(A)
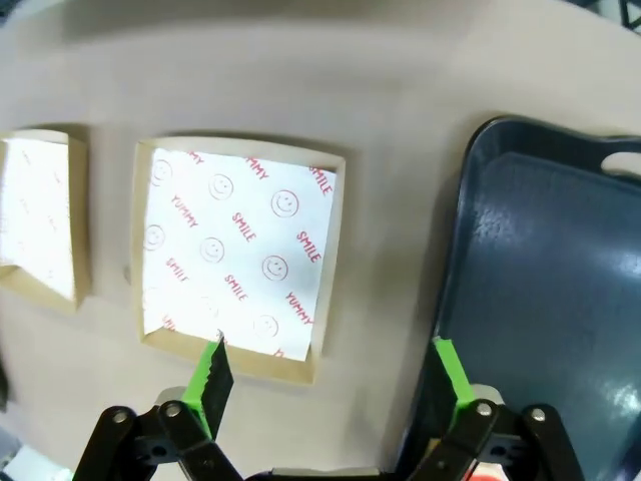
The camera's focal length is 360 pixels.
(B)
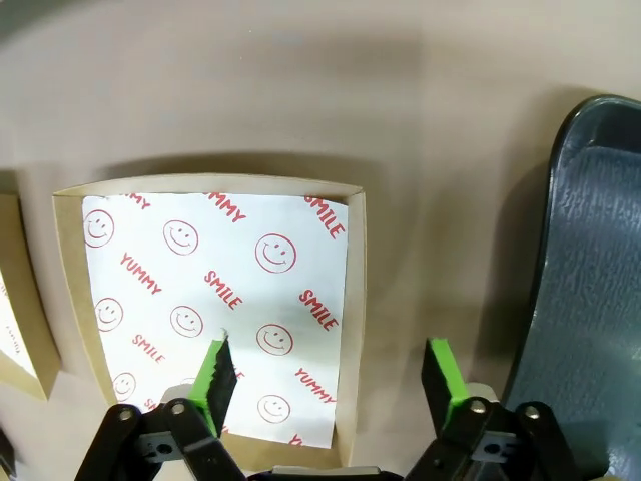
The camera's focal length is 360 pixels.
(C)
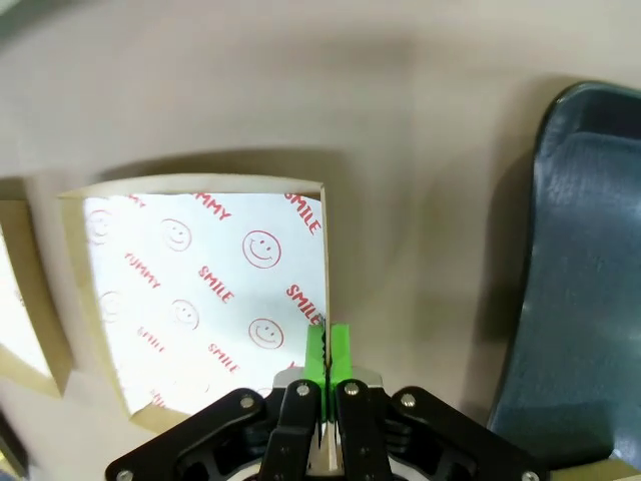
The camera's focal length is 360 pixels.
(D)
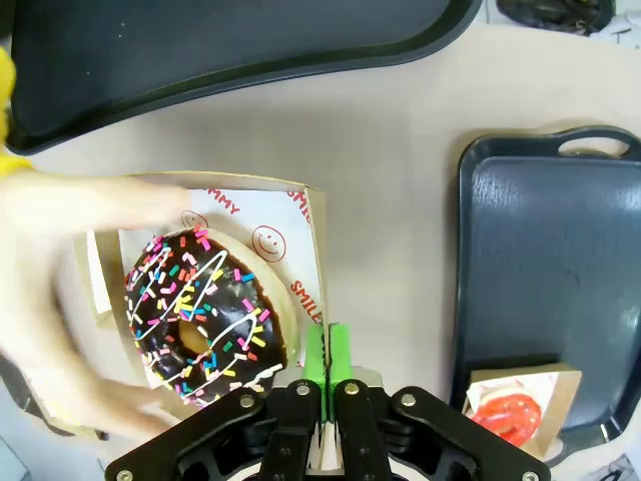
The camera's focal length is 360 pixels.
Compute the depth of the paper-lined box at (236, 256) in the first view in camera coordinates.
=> 9.6 inches
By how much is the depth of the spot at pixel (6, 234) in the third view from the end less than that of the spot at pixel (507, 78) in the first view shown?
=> 1.4 inches
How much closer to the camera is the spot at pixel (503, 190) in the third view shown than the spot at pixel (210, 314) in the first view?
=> 4.5 inches
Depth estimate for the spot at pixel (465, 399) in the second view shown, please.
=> 3.7 inches
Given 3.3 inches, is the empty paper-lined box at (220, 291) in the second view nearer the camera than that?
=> no
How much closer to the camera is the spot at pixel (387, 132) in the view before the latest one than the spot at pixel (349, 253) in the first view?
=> 3.6 inches
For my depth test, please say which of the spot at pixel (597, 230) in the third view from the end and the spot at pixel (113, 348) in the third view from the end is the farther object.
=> the spot at pixel (113, 348) in the third view from the end
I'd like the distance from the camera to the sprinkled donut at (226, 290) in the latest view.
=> 5.7 inches
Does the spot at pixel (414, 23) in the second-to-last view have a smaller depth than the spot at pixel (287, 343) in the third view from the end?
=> yes
